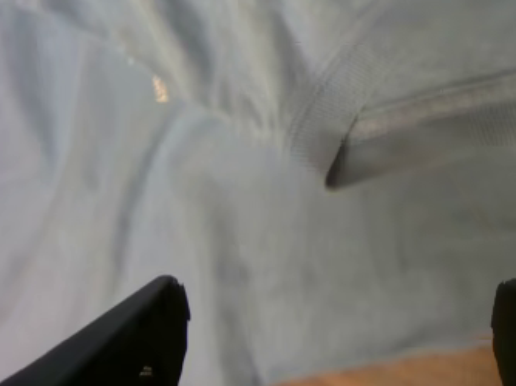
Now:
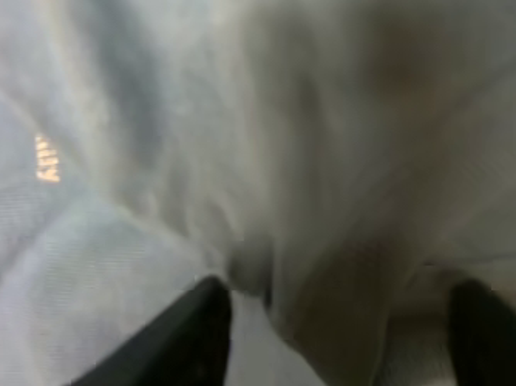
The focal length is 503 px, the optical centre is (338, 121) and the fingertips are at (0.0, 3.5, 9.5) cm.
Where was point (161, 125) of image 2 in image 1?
[212, 60]
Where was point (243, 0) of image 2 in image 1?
out of view
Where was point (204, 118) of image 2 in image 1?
[231, 51]
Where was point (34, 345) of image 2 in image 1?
[175, 193]
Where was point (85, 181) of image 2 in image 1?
[180, 97]
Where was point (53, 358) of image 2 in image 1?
[186, 199]
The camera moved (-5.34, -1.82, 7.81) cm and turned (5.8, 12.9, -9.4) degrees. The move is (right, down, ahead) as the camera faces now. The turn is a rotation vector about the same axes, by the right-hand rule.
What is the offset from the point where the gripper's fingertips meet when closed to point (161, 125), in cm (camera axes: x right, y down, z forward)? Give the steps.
Same point in image 1: (212, 60)
Lens distortion: small
Without the rotation = (212, 60) rotated by (-5.8, -12.9, 9.4) degrees = (93, 77)
Parallax in x = 93 - 161 = -68 px
Pixels from centre = 93 - 338 = -245 px
Depth = (focal length · move right - pixels from centre · move ahead) / parallax = (503 · (-5.34) - (-245) · 7.81) / (-68) = (-2686.02 - (-1913.45)) / (-68) = -772.57 / (-68) = 11.4 cm
Right of the camera = (x - centre x) · depth / focal length = (161 - 338) · 11.4 / 503 = -4.0 cm
Down from the camera = (y - centre y) · depth / focal length = (125 - 121) · 11.4 / 503 = 0.1 cm
Offset = (right, down, depth) - fingertips = (-4.0, 0.1, 11.4) - (0.0, 3.5, 9.5) = (-4.0, -3.4, 1.9) cm
Is that point where the fingertips would close? no
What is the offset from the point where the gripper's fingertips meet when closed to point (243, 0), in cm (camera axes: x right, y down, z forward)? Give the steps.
Same point in image 1: out of view, so can't triangulate
Depth by eye ≈ 11.1 cm
Right of the camera = (x - centre x) · depth / focal length = (243 - 338) · 11.1 / 503 = -2.1 cm
Down from the camera = (y - centre y) · depth / focal length = (0 - 121) · 11.1 / 503 = -2.7 cm
Offset = (right, down, depth) - fingertips = (-2.1, -2.7, 11.1) - (0.0, 3.5, 9.5) = (-2.1, -6.2, 1.6) cm
Is that point where the fingertips would close? no
